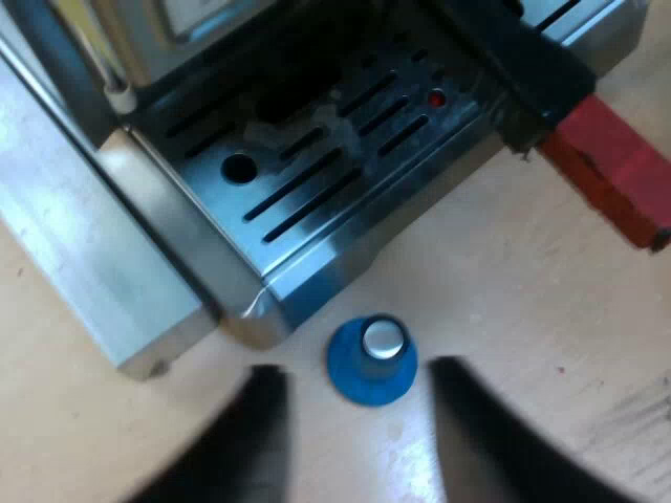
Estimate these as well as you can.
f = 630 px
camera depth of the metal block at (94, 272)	0.316 meters
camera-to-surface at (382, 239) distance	0.349 meters
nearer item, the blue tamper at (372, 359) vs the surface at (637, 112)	The blue tamper at (372, 359)
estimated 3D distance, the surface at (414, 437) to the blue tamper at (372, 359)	0.078 meters
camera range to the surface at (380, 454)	0.344 meters
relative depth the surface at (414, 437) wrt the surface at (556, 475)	0.270 meters
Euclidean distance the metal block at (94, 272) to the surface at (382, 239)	0.149 meters
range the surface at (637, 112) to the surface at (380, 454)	0.276 meters
